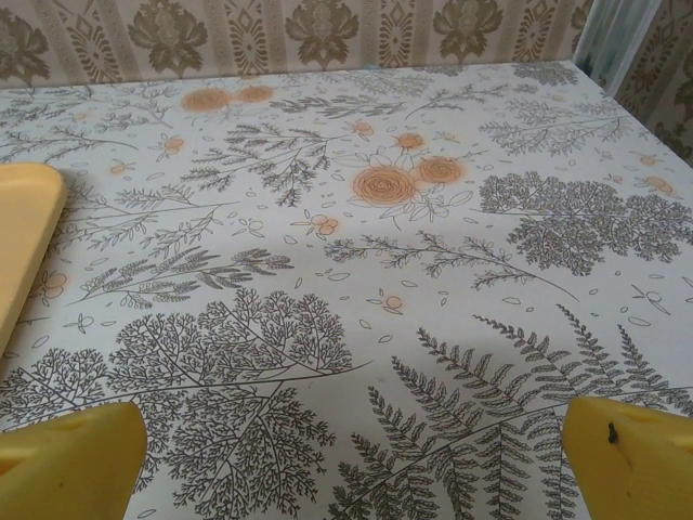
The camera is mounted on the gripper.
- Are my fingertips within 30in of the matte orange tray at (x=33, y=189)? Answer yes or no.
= Yes
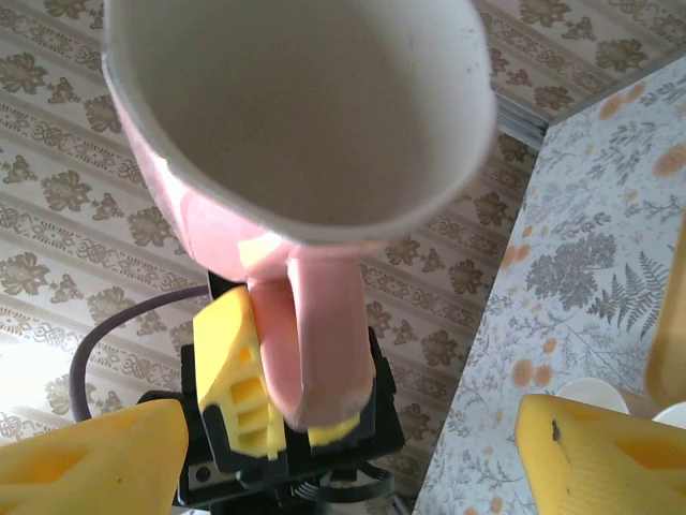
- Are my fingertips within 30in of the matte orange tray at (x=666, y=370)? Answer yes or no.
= Yes
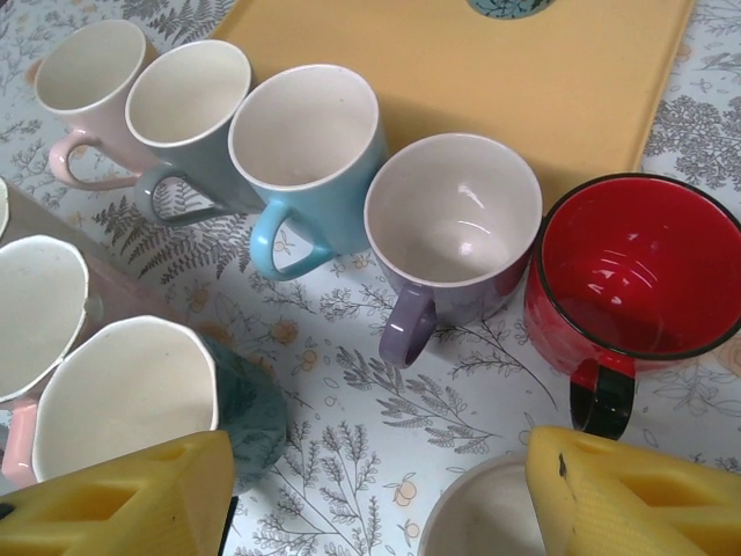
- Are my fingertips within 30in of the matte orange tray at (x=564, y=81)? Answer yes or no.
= Yes
